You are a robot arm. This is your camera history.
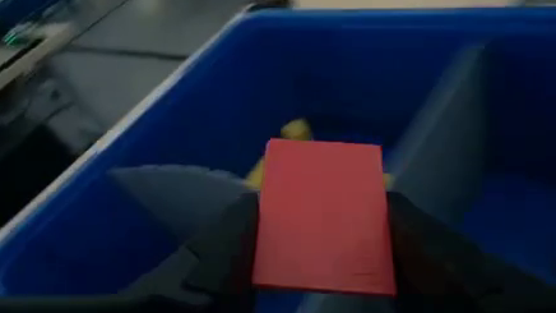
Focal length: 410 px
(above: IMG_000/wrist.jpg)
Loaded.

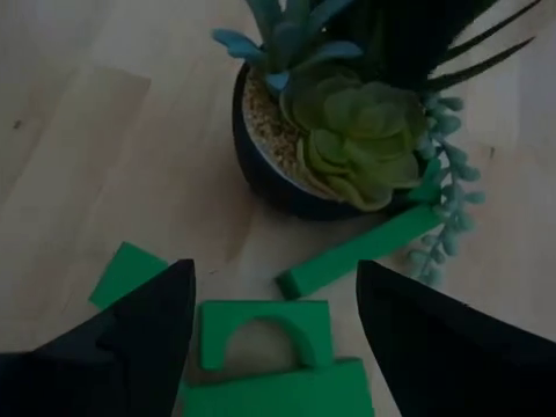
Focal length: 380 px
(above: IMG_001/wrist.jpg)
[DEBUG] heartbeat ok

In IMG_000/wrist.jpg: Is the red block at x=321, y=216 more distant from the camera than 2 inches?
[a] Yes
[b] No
a
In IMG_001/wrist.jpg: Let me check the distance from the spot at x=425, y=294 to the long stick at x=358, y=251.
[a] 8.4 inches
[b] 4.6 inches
b
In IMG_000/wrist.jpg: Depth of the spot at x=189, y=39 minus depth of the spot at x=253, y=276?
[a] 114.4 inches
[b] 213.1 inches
a
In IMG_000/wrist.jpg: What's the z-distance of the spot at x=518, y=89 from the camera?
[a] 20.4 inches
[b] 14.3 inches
b
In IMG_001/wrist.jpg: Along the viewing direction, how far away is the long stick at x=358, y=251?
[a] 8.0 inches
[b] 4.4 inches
a
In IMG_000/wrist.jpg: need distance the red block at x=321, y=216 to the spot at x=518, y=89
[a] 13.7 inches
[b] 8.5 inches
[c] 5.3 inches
a
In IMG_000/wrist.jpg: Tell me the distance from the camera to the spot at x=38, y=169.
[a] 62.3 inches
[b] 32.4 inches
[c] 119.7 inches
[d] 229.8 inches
a
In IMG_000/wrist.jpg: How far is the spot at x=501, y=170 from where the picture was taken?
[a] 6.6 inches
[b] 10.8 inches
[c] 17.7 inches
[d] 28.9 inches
c
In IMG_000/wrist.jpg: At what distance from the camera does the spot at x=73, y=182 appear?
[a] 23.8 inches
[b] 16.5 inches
b
